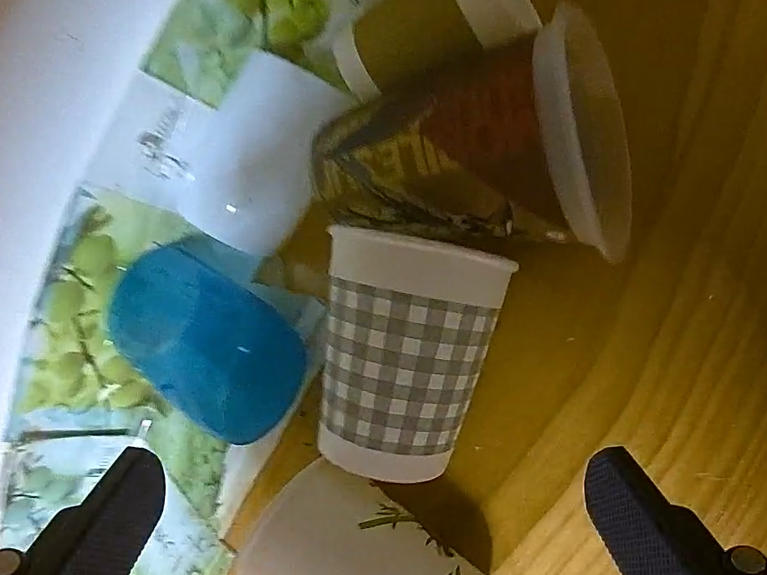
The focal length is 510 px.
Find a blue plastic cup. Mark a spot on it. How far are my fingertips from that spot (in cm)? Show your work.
Where the fingertips would meet: at (369, 440), depth ~ 13.1 cm
Blue plastic cup: at (210, 340), depth ~ 25.8 cm
Ahead = object depth - fingertip depth = 25.8 - 13.1 = 12.7 cm
Right of the fingertips ~ -8.3 cm
Down from the fingertips ~ -1.7 cm
Straight-line distance = sqrt(ahead**2 + right**2 + down**2) = sqrt(12.7**2 + (-8.3)**2 + (-1.7)**2) = 15.3 cm
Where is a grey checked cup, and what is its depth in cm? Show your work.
Pixel: (407, 356)
Edges: (325, 344), (479, 375)
Size in pixels = sqrt((479 - 325)**2 + (375 - 344)**2) = 157 px
Actual size ~ 6.0 cm
Distance = focal length * actual size / size in pixels = 510 * 6.0 / 157 = 19.5 cm
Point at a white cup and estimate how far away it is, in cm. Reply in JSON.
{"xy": [235, 163], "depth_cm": 27.3}
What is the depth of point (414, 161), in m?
0.178
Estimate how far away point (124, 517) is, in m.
0.090
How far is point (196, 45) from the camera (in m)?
0.239
